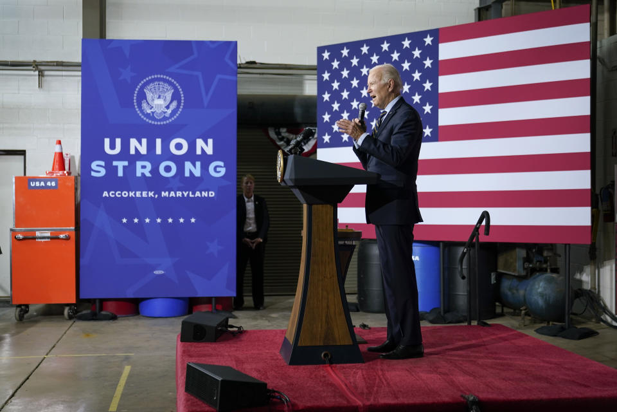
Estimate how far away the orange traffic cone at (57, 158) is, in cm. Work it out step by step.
Edge pixels: (56, 140), (57, 175)
True size ≈ 39.6 cm
Apparent size = sqrt((57 - 56)^2 + (175 - 140)^2) = 35 px
Focal length ≈ 620 px
Depth = focal length * true size / apparent size = 620 * 39.6 / 35 = 701.5 cm
